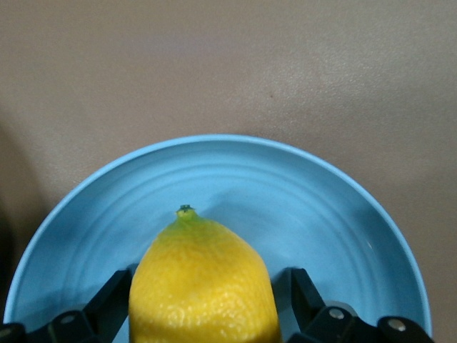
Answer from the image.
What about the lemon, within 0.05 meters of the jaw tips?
No
